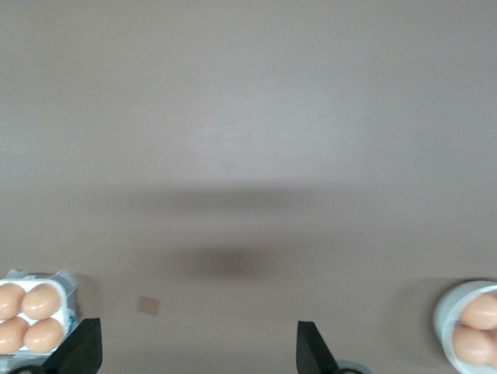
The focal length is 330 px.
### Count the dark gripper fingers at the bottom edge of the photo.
There are two dark gripper fingers.

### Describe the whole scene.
The camera looks down on a mostly empty greyish surface with soft, blurry shadows across the middle. Brown eggs sit in a carton at the lower left and in a pale round container at the lower right. Two dark gripper fingers poke in from the bottom edge.

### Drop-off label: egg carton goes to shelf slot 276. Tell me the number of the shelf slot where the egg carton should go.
The egg carton should go to shelf slot 276.

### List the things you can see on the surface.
There is a carton of eggs, a pale round container holding more eggs, and a small tan square patch.

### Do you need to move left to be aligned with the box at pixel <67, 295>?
yes

